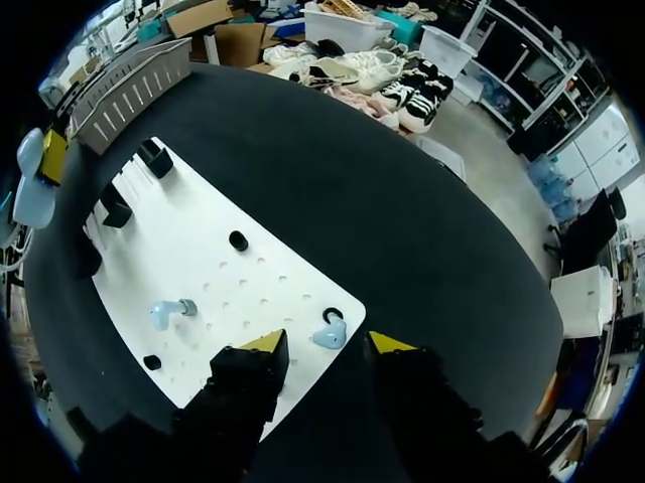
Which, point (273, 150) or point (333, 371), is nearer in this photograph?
point (333, 371)

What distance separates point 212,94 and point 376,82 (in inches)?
23.73

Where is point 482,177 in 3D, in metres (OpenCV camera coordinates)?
(1.234, -0.598, 1.282)

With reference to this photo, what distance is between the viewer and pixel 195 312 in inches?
4.88

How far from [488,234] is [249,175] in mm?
248

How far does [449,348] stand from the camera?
0.146m

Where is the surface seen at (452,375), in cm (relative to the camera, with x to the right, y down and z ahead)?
(10.9, 10.8, 13.9)

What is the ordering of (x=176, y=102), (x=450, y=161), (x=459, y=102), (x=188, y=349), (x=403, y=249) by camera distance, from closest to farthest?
1. (x=188, y=349)
2. (x=403, y=249)
3. (x=176, y=102)
4. (x=450, y=161)
5. (x=459, y=102)

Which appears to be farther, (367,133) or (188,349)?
(367,133)

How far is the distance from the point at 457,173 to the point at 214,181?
1469 millimetres

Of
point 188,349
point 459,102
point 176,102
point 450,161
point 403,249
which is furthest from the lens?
point 459,102

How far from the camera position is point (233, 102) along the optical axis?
195 mm

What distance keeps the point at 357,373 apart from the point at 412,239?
0.377ft

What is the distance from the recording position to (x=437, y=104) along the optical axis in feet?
1.633

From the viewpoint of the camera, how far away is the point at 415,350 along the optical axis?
0.086 meters

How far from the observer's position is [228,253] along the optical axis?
0.458 ft

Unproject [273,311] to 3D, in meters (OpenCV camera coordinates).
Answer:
(-0.035, 0.039, 0.133)

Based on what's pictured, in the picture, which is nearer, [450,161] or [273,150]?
[273,150]

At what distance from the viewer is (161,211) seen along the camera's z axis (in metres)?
0.141

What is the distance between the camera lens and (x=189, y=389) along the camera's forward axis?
4.26 inches

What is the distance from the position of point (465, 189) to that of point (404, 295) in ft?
0.480

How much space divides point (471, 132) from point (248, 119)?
2.205 meters

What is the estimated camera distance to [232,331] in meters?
0.126
